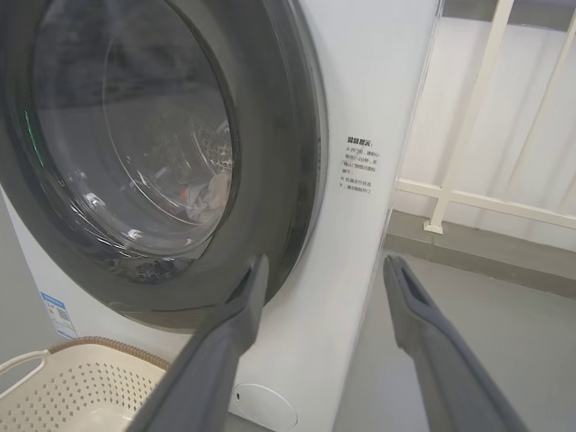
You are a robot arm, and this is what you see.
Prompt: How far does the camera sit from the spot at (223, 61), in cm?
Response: 23.8 centimetres

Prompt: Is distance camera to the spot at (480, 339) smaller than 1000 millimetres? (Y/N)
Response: Y

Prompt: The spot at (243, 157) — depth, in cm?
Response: 25.7 centimetres

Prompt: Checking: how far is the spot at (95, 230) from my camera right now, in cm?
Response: 40.2 centimetres

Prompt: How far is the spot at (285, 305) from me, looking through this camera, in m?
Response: 0.331 metres

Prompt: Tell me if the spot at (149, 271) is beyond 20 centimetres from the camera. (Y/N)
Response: Y

